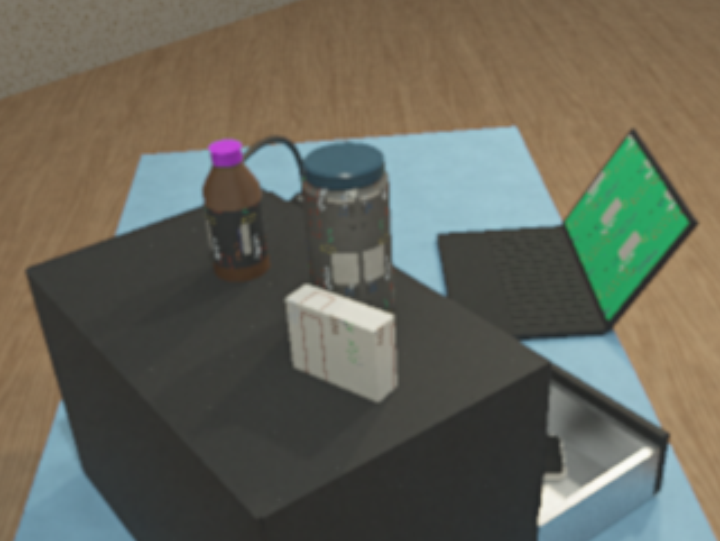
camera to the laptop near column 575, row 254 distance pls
The estimated depth of the laptop near column 575, row 254 from the camera is 1.49 m.
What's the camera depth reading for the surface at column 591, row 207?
The range from the camera to the surface at column 591, row 207 is 1.50 m.
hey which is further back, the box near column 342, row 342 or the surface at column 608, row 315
Depth comparison of the box near column 342, row 342 and the surface at column 608, row 315: the farther is the surface at column 608, row 315.
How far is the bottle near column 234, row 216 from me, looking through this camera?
The scene depth at the bottle near column 234, row 216 is 0.92 m.
